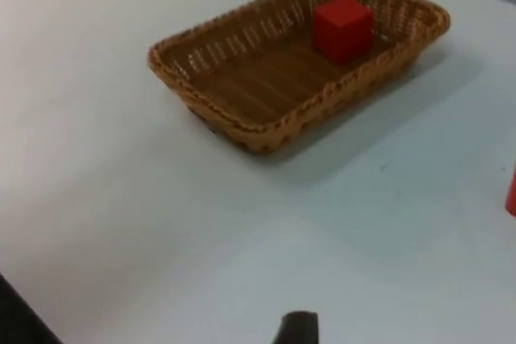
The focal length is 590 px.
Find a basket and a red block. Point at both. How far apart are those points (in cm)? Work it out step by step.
Basket: pixel (245, 70), depth ≈ 66.9 cm
Red block: pixel (342, 21), depth ≈ 63.3 cm
Difference across the image ≈ 11.6 cm
Depth difference = 66.9 - 63.3 = 3.6 cm
Straight-line distance = √(difference across the image² + depth difference²) = √(11.6² + 3.6²) = 12.1 cm
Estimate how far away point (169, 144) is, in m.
0.608
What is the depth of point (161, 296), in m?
0.479
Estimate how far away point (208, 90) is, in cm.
64.5
